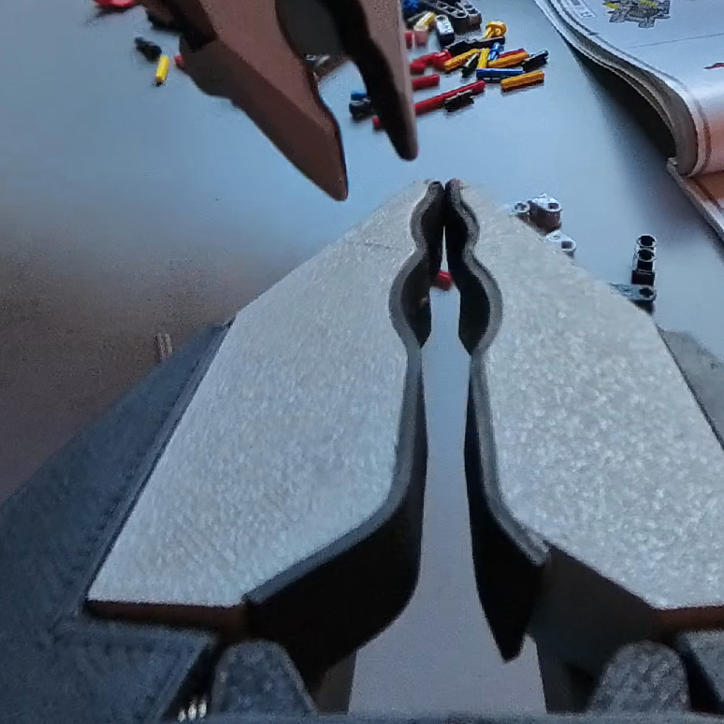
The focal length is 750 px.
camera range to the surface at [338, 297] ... 10 centimetres
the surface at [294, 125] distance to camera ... 23 centimetres
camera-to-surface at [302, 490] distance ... 8 centimetres
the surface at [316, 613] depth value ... 7 centimetres
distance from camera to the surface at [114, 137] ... 36 centimetres
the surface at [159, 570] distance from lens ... 7 centimetres
